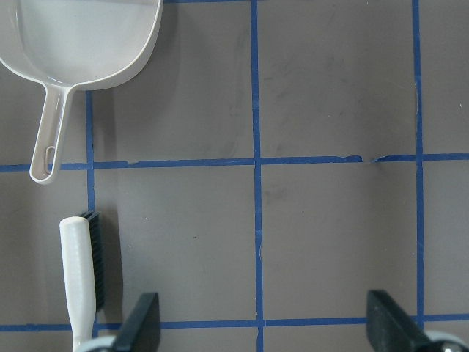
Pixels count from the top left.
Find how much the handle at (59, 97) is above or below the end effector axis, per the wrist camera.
up by 13.3 centimetres
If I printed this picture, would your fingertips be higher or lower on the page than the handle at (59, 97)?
lower
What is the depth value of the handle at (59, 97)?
43.1 centimetres
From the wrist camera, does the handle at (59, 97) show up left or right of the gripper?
left
